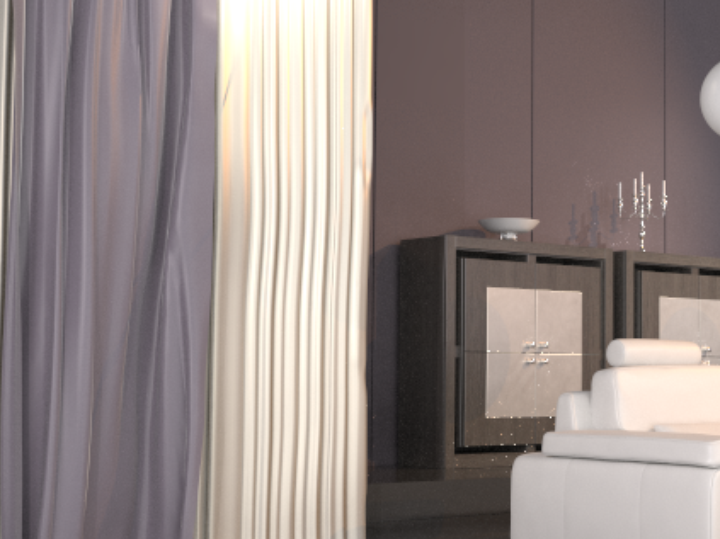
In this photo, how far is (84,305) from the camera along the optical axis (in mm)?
4868

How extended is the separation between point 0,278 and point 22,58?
694 millimetres

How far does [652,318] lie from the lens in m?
7.67

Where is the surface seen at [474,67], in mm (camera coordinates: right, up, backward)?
(578, 1022, -7605)

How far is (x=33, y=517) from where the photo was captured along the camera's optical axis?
4.80 m

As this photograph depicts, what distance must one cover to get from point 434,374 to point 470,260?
0.55 m

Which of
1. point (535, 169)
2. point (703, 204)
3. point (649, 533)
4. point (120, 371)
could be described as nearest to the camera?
point (649, 533)

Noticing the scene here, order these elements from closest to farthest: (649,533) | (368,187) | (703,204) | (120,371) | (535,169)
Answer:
(649,533) < (120,371) < (368,187) < (535,169) < (703,204)

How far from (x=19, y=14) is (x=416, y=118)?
286 centimetres

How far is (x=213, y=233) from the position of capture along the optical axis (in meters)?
5.38

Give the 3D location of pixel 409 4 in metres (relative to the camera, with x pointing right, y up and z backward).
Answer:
(0.24, 1.30, -7.39)

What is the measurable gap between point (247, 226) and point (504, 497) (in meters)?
1.69

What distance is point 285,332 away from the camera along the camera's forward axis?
5.54 m

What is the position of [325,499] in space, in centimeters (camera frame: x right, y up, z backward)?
(-12, -85, -559)

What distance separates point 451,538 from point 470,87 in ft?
8.23

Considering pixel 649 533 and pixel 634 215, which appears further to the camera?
pixel 634 215

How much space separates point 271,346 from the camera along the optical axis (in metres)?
5.47

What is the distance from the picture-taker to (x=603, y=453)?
478 cm

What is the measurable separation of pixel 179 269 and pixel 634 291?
324 centimetres

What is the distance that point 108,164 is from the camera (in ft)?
16.3

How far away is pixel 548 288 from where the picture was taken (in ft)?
23.9

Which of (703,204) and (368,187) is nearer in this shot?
(368,187)

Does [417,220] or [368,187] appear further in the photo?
[417,220]
